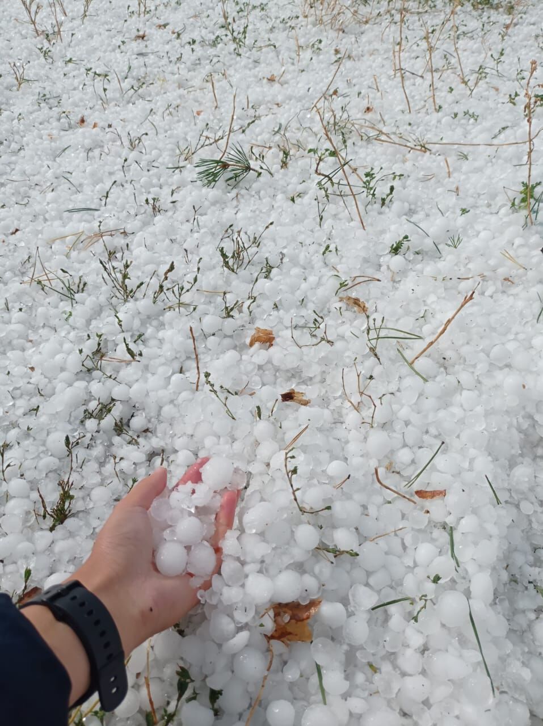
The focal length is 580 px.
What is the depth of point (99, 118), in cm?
86.7
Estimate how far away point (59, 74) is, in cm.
95.6
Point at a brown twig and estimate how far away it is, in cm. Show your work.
Location: (530, 139)
Opposite edges: (530, 61), (530, 223)
Size in the image = 223 − 61 = 162 px
Actual size ≈ 19.3 cm
Distance = focal length × actual size / size in the image = 580 × 19.3 / 162 = 69.1 cm
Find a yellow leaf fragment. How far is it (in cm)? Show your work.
Location: (293, 621)
Opposite edges: (270, 640), (319, 599)
Size in the image = √((319 − 270)² + (640 − 599)²) = 64 px
Actual size ≈ 4.7 cm
Distance = focal length × actual size / size in the image = 580 × 4.7 / 64 = 42.6 cm
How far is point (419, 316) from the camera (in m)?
0.605
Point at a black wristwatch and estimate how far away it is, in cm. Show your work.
Location: (91, 638)
Opposite edges: (63, 585), (121, 700)
Size in the image = √((121 − 63)² + (700 − 585)²) = 129 px
Actual size ≈ 8.3 cm
Distance = focal length × actual size / size in the image = 580 × 8.3 / 129 = 37.3 cm
